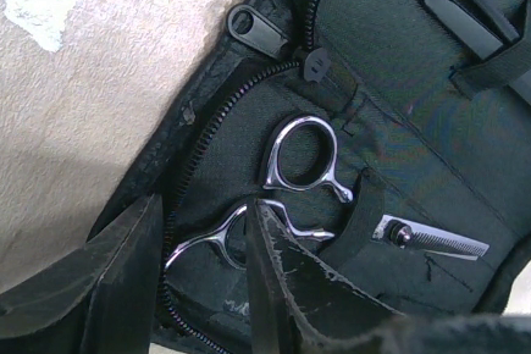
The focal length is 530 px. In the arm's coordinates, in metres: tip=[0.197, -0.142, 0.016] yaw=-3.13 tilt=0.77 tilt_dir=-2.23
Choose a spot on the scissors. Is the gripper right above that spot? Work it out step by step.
Scissors: at (324, 178)
Spot straight below the gripper: (186, 197)
Error right in the picture ≈ 0.050 m
Error up in the picture ≈ -0.003 m
Picture right, in the arm's axes = (cos(yaw), sin(yaw)) = (cos(-3.13), sin(-3.13)) = (-1.000, -0.012)
Picture up, in the arm's axes = (-sin(yaw), cos(yaw)) = (0.012, -1.000)
Move = error right × picture right + error up × picture up = 0.050 × (-1.000, -0.012) + (-0.003) × (0.012, -1.000) = (-0.050, 0.002) m
Target = tip + move = (0.197, -0.142) + (-0.050, 0.002) = (0.147, -0.140) m
Distance to move = √((-0.050)² + 0.002²) = 0.050 m
Lined up (within 0.02 m)? 0.050 ≥ 0.02, so no
